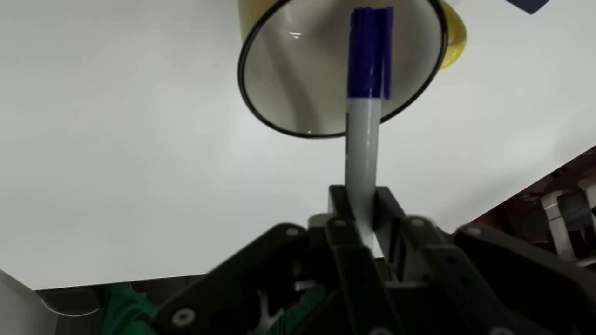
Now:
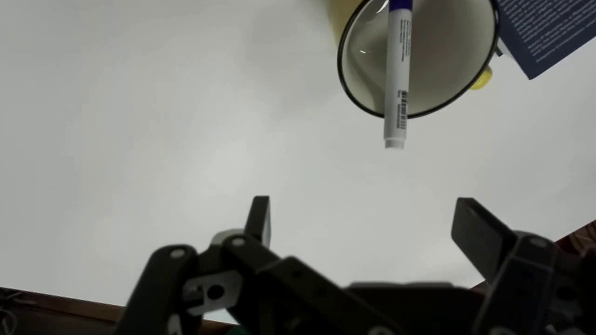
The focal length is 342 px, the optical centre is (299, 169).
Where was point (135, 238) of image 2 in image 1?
[165, 237]
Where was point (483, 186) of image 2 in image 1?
[505, 114]
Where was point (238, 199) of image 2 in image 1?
[240, 190]
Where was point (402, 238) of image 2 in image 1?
[423, 178]
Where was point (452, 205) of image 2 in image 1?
[472, 139]
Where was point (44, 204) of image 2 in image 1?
[73, 234]
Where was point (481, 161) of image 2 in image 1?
[495, 92]
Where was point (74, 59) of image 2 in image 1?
[11, 132]
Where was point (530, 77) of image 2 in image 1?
[529, 12]
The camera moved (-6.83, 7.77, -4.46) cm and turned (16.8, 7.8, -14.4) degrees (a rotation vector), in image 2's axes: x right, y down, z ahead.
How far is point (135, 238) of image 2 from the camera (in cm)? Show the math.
Match in image 1: (165, 237)
Lens distortion: small
With the camera's turn undone = (165, 237) rotated by (-16.8, -7.8, 14.4) degrees = (62, 309)
Shift in x = 62 - 135 = -73 px
Pixels from centre = 62 - 299 = -237 px
Depth = (focal length * move right - pixels from centre * move ahead) / shift = (342 * (-6.83) - (-237) * (-4.46)) / (-73) = (-2335.86 - 1057.02) / (-73) = -3392.88 / (-73) = 46.5 cm
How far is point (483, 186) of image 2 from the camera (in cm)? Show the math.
Match in image 1: (505, 114)
Lens distortion: small
With the camera's turn undone = (505, 114) rotated by (-16.8, -7.8, 14.4) degrees = (443, 259)
Shift in y = 259 - 186 = 73 px
Pixels from centre = 259 - 169 = 90 px
Depth = (focal length * move down - pixels from centre * move ahead) / shift = (342 * 7.77 - 90 * (-4.46)) / 73 = (2657.34 - (-401.4)) / 73 = 3058.74 / 73 = 41.9 cm
